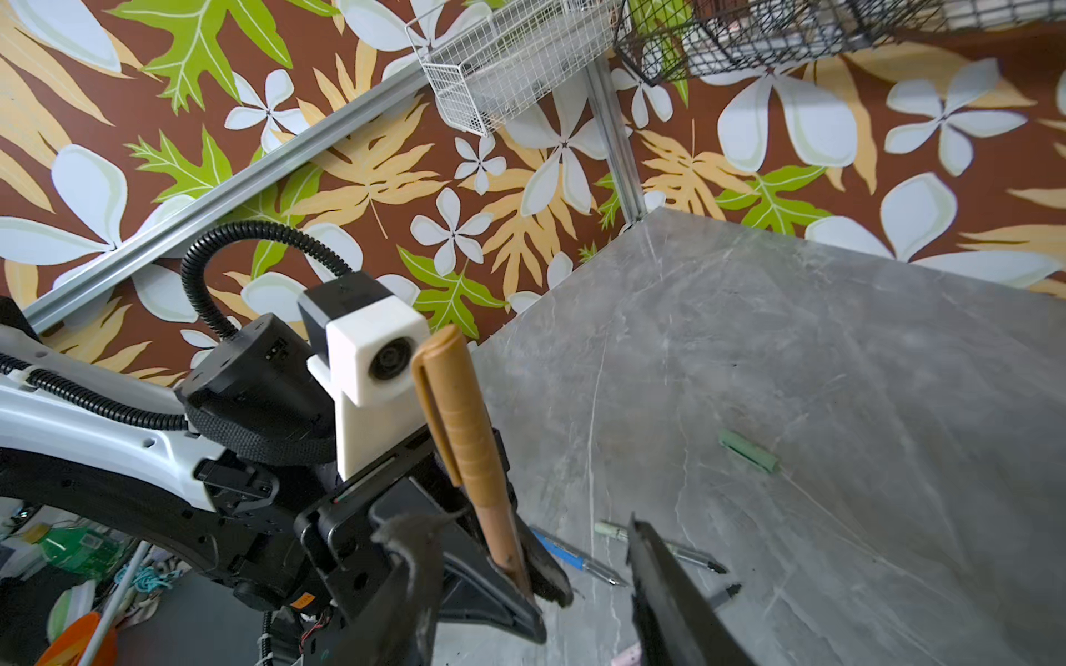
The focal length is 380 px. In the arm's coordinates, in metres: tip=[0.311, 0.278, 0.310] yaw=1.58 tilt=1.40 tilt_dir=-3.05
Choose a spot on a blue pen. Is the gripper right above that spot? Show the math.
Blue pen: pixel (572, 553)
Spot straight below the gripper: below the picture
Offset right in the picture ~ -0.088 m
Offset up in the picture ~ 0.131 m
Picture right, in the arm's axes = (cos(yaw), sin(yaw)) = (cos(1.58), sin(1.58)) = (-0.009, 1.000)
Picture up, in the arm's axes = (-sin(yaw), cos(yaw)) = (-1.000, -0.009)
Move = offset right * picture right + offset up * picture up = -0.088 * (-0.009, 1.000) + 0.131 * (-1.000, -0.009) = (-0.130, -0.089) m
Goal = tip + move = (0.311, 0.278) + (-0.130, -0.089) = (0.181, 0.189) m
Length of the move = sqrt((-0.130)**2 + (-0.089)**2) = 0.158 m
Lined up (within 0.02 m)? 0.158 >= 0.02, so no
